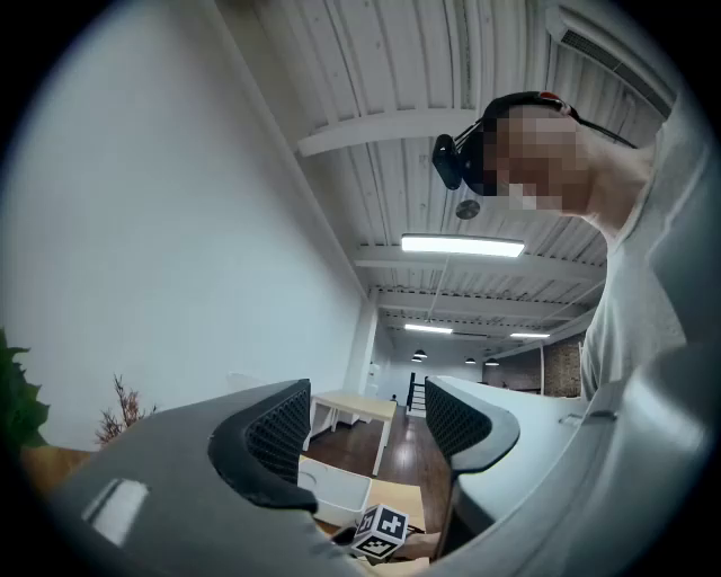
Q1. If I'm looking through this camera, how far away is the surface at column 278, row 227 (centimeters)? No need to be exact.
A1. Roughly 132 cm.

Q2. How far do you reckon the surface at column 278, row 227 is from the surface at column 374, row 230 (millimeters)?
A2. Approximately 1309 mm.

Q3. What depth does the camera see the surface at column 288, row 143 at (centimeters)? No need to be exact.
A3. 104 cm, roughly.

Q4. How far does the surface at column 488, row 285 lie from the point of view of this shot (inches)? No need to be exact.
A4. That's 108 in.

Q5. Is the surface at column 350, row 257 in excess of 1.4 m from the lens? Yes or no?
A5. yes

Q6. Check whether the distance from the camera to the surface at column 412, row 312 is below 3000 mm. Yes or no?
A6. no

